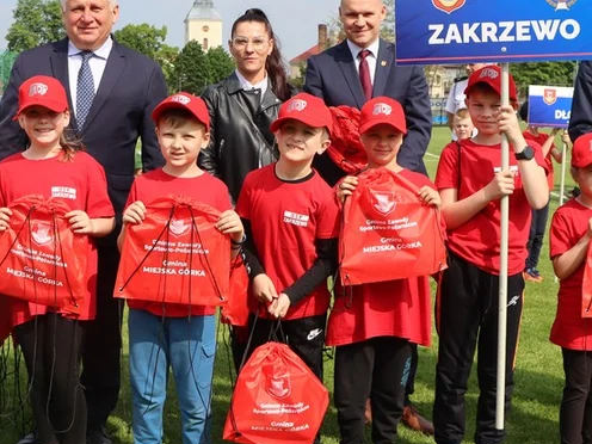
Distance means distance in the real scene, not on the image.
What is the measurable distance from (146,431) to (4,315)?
944 mm

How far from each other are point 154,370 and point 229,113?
150 centimetres

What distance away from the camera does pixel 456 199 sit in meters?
4.73

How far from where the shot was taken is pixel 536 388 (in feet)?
21.4

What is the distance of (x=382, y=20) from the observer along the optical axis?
5.41 m

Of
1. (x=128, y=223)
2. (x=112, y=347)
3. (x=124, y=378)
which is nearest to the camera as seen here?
(x=128, y=223)

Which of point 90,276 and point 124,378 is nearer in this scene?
point 90,276

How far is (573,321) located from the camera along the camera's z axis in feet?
15.5

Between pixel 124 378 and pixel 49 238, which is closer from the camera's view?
pixel 49 238

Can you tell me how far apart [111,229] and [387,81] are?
181 cm

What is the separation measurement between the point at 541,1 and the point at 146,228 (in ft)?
7.83

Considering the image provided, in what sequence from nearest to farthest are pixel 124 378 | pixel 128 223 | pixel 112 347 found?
pixel 128 223 → pixel 112 347 → pixel 124 378

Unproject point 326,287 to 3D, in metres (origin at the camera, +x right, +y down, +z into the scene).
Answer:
(0.15, 0.33, 4.59)

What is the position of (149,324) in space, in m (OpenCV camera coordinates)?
(-0.73, 0.51, 4.51)

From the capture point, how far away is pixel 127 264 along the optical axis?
4249 millimetres

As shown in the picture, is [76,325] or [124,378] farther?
[124,378]

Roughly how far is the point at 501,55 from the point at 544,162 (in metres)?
0.72

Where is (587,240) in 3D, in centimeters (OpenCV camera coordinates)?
(149, 9, 463)

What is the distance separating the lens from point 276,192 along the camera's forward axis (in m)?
4.40

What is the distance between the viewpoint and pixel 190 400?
4.54m

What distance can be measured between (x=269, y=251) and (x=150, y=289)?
2.02 feet

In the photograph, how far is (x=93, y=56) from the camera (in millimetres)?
4850

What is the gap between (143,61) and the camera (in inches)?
195
